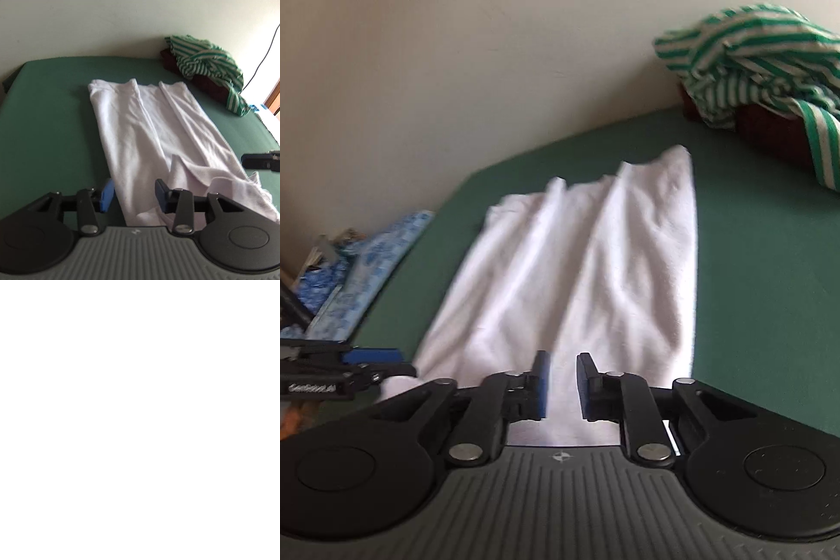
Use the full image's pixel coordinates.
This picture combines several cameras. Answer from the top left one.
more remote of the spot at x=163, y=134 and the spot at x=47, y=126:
the spot at x=163, y=134
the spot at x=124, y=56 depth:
50.6 cm
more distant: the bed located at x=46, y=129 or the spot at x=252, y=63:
the spot at x=252, y=63
